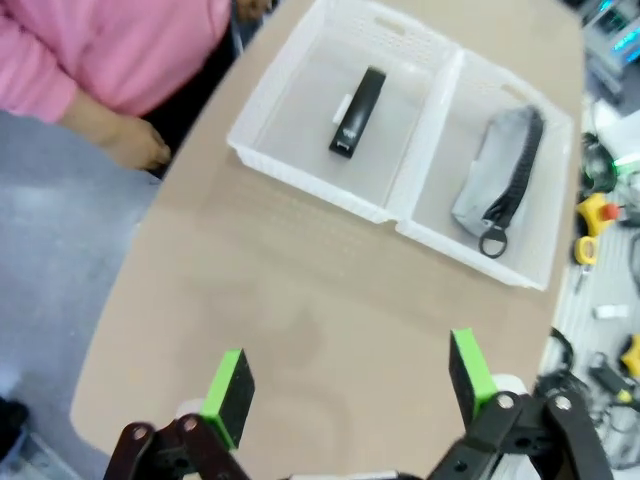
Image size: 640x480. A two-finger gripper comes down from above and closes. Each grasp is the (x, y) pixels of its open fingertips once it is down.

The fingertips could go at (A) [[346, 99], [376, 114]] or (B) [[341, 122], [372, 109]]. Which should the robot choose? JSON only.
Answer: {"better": "A", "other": "too_narrow"}

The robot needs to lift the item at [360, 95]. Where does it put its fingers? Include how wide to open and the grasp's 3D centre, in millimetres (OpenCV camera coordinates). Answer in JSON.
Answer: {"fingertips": [[340, 108], [374, 123]], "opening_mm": 50, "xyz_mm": [48, -172, 460]}

